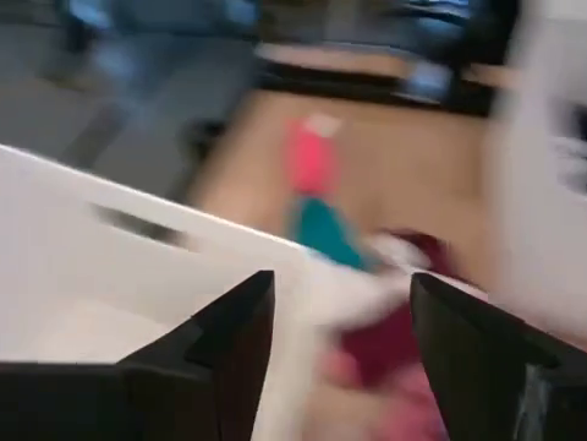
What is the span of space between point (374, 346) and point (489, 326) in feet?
1.14

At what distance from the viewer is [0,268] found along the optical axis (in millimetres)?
348

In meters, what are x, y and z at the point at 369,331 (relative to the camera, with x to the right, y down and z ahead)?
(0.080, 0.115, 0.411)

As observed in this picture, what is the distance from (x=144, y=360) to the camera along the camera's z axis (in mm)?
60

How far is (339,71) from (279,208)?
379mm

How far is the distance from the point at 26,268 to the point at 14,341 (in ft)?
0.24

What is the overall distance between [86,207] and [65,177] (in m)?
0.03

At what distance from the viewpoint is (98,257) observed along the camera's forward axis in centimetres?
38.3

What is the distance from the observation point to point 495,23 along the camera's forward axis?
0.59 m

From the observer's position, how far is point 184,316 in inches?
16.51

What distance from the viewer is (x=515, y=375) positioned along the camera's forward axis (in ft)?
0.20

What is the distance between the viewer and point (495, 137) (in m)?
0.66

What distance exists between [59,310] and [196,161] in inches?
12.69

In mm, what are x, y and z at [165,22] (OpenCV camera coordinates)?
(-931, -1438, 2884)

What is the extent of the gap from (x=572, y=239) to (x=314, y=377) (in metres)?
0.28

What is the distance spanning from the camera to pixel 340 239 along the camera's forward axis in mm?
535

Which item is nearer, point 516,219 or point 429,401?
point 429,401

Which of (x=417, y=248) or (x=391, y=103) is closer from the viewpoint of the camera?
(x=417, y=248)

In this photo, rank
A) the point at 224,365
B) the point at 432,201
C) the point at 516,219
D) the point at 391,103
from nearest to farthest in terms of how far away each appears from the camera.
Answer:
the point at 224,365 → the point at 516,219 → the point at 432,201 → the point at 391,103

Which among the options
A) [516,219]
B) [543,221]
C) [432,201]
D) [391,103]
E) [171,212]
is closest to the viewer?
[171,212]

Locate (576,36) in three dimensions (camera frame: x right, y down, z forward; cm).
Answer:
(38.3, -24.9, 52.9)

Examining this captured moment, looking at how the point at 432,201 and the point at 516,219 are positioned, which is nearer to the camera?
the point at 516,219

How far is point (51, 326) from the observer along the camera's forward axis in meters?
0.43
